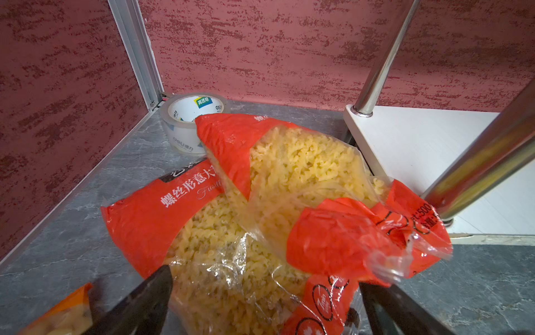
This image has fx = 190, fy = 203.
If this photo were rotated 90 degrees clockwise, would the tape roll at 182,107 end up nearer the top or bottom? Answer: Top
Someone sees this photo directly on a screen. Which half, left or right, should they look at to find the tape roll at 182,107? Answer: Left
